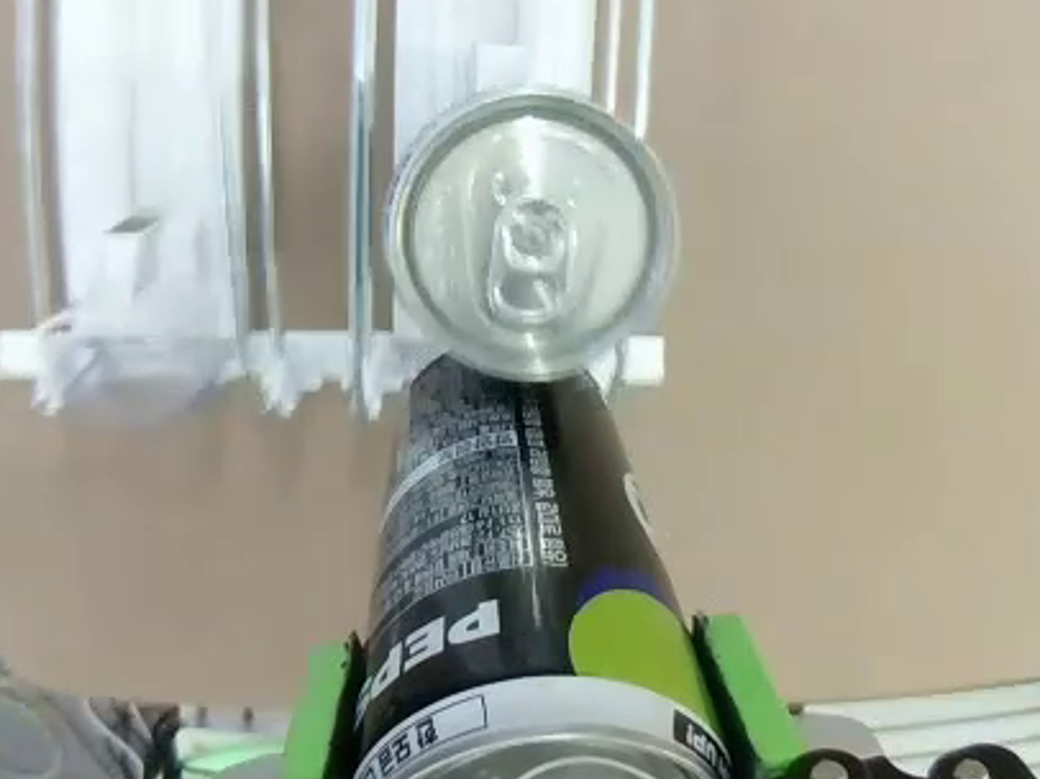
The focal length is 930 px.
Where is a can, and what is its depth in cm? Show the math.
Position in the image: (528, 226)
Opposite edges: (532, 90), (532, 380)
Apparent span = 380 − 90 = 290 px
Actual span ≈ 5.6 cm
Distance = focal length × actual span / apparent span = 930 × 5.6 / 290 = 18.0 cm
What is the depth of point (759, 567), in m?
0.379
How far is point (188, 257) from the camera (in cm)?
31.1
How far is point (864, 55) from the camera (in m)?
0.307
